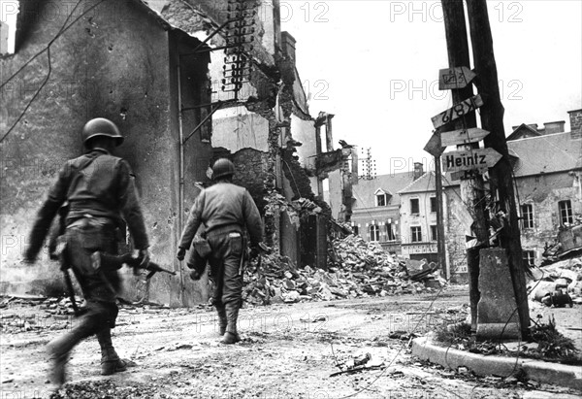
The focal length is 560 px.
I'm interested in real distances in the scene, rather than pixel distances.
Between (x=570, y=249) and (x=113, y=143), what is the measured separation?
21320 millimetres

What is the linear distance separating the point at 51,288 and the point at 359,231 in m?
52.8

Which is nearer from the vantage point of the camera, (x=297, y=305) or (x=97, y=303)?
(x=97, y=303)

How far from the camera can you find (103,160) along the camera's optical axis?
4328 mm

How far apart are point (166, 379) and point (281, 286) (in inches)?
497

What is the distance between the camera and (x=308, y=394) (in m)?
3.86

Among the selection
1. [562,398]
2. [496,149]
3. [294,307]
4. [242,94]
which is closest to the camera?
[562,398]

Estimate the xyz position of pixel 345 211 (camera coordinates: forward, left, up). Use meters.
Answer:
(39.06, -3.84, -0.82)

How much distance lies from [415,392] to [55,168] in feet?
38.3

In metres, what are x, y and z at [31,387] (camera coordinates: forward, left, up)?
(3.97, 1.85, -1.34)

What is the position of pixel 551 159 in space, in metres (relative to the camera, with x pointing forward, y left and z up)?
(41.34, -19.32, 2.95)

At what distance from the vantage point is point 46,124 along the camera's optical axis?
531 inches

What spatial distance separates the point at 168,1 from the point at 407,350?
1446 centimetres

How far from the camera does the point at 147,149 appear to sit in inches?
545

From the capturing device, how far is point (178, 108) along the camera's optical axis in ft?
46.6

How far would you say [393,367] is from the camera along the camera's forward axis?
486cm

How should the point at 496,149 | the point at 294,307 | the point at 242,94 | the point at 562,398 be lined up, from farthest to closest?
the point at 242,94
the point at 294,307
the point at 496,149
the point at 562,398

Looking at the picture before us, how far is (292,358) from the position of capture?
5.27m

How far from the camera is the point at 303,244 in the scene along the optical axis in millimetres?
22422

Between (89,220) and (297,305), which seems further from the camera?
(297,305)

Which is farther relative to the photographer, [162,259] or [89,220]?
[162,259]

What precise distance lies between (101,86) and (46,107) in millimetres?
1406

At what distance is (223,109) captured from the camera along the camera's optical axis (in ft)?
72.1
